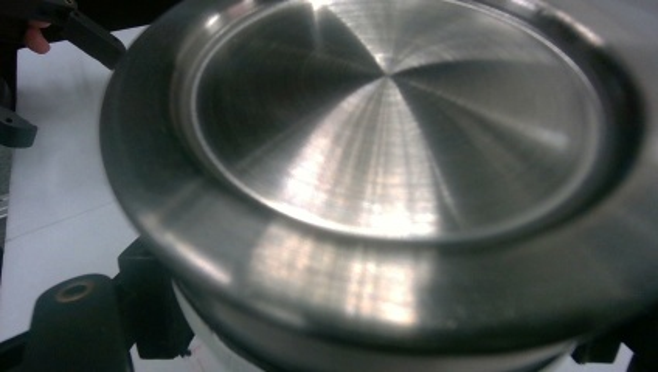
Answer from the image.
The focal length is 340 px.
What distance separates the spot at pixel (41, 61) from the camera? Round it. It's 13 inches away.
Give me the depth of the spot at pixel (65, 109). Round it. I'd say 11 inches.
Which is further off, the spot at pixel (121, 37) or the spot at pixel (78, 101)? Looks like the spot at pixel (121, 37).
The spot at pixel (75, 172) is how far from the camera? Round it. Around 9 inches.
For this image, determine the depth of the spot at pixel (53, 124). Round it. I'd say 10 inches.
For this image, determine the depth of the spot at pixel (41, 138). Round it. Looks like 10 inches.
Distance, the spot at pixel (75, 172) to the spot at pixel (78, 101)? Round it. roughly 3 inches
